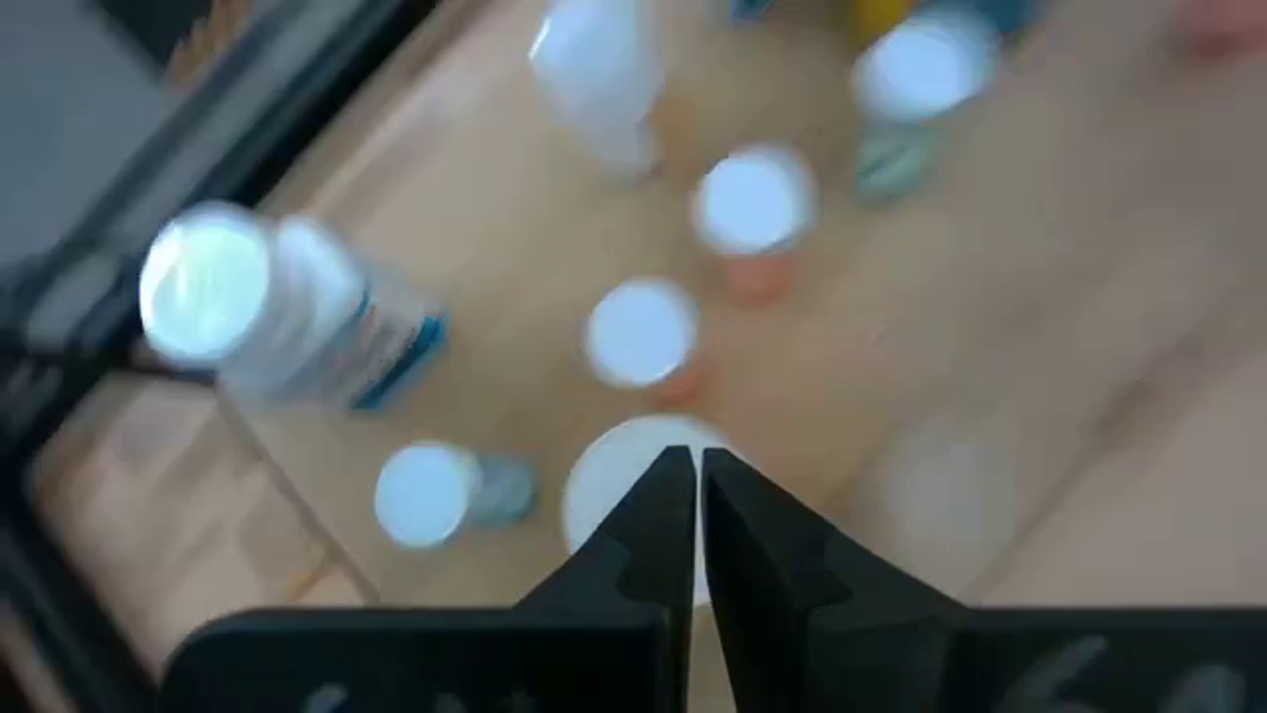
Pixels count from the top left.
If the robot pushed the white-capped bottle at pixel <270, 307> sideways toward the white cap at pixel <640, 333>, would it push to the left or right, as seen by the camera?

right

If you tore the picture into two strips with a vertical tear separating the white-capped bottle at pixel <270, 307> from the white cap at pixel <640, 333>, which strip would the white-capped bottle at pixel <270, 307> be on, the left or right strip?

left

